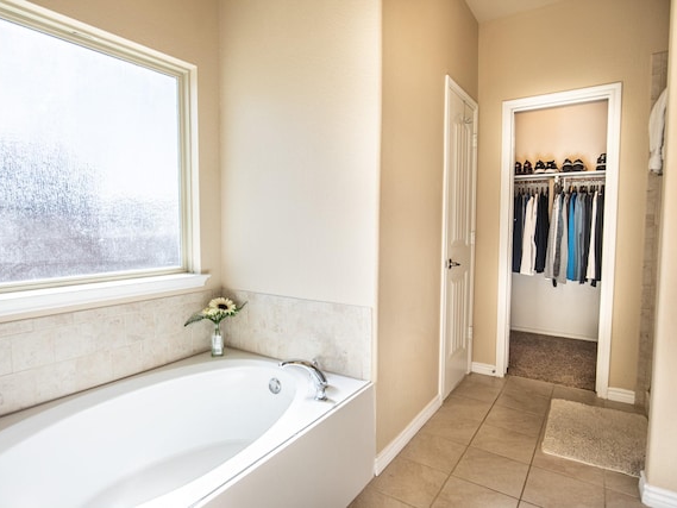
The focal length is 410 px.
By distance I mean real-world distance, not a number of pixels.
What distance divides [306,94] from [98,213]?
1.17 metres

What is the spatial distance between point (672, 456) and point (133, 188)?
274 centimetres

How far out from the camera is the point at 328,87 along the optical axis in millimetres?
1998

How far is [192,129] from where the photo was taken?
2.31m

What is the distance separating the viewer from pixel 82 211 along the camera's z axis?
1840mm

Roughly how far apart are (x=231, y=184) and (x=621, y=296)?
269cm

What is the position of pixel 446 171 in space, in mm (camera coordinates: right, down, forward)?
(705, -536, 2678)

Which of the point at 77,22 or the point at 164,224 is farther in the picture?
the point at 164,224

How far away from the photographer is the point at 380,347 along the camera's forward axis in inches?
79.0

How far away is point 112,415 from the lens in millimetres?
1722

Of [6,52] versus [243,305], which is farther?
[243,305]

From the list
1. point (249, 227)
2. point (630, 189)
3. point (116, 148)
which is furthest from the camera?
point (630, 189)

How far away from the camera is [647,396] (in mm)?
2701

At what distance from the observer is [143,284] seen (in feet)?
6.53

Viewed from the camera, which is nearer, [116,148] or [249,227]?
[116,148]

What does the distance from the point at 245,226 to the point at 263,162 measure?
1.27 feet

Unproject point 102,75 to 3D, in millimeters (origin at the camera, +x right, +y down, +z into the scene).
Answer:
(-1131, -856, 1916)

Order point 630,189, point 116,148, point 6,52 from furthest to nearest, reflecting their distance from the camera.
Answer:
point 630,189
point 116,148
point 6,52

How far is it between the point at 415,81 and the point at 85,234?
73.2 inches

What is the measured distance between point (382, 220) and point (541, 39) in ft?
7.15

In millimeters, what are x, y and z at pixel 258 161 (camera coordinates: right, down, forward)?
(-448, -520, 2264)

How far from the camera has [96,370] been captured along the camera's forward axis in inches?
72.5

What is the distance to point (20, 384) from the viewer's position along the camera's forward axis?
1594mm
